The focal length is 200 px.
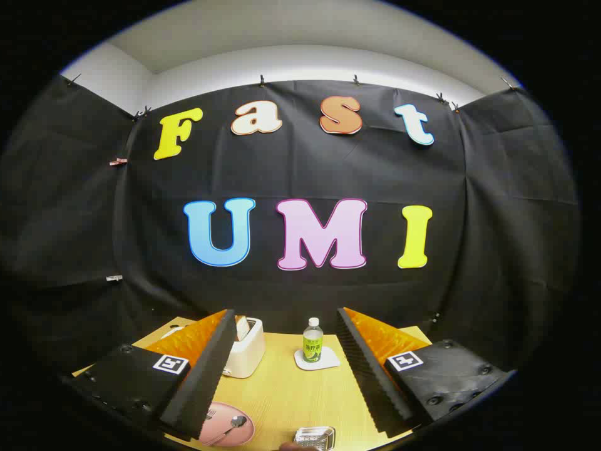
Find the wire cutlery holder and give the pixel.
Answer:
(314, 436)

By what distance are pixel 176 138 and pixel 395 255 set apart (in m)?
1.228

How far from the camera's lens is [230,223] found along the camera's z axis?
31.96 inches

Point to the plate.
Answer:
(242, 435)

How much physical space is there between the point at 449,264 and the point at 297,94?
3.981 ft

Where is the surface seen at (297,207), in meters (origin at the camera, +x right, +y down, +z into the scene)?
(-0.013, -0.084, 0.806)

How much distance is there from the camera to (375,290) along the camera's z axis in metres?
0.810

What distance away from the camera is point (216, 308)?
815 mm

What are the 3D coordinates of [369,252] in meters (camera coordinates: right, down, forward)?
(0.287, 0.126, 0.809)

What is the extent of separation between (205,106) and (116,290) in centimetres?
122.6

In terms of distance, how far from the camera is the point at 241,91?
0.815m

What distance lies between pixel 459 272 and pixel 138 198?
1.712m

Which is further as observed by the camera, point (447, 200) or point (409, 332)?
point (447, 200)

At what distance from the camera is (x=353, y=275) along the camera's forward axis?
80.9cm

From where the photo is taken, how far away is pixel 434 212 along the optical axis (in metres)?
0.810

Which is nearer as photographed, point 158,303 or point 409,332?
point 409,332

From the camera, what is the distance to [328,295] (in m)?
0.810

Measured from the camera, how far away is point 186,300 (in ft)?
2.684
